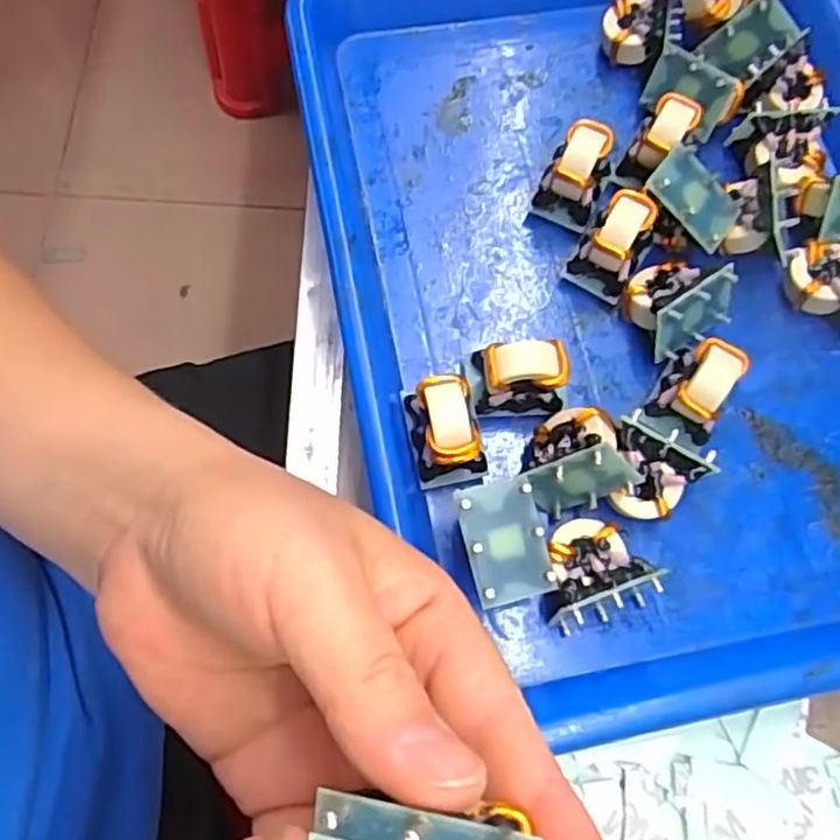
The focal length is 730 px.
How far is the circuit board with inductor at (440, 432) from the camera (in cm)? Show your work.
Edge pixels: (431, 376), (456, 484)
Actual size: about 4.1 cm
Size in pixels = sqrt((456 - 431)^2 + (484 - 376)^2) = 111 px
Distance = focal length * actual size / size in pixels = 730 * 4.1 / 111 = 27.0 cm
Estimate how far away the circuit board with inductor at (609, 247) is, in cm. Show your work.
Edge pixels: (642, 190), (586, 291)
Actual size: about 4.6 cm
Size in pixels = sqrt((642 - 586)^2 + (291 - 190)^2) = 115 px
Distance = focal length * actual size / size in pixels = 730 * 4.6 / 115 = 29.2 cm
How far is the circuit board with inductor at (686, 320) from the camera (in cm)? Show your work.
Edge pixels: (622, 304), (730, 304)
Actual size: about 4.2 cm
Size in pixels = 730 - 622 = 108 px
Distance = focal length * actual size / size in pixels = 730 * 4.2 / 108 = 28.4 cm
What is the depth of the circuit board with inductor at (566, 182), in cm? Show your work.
Edge pixels: (601, 122), (556, 224)
Actual size: about 4.6 cm
Size in pixels = sqrt((601 - 556)^2 + (224 - 122)^2) = 111 px
Distance = focal length * actual size / size in pixels = 730 * 4.6 / 111 = 30.3 cm
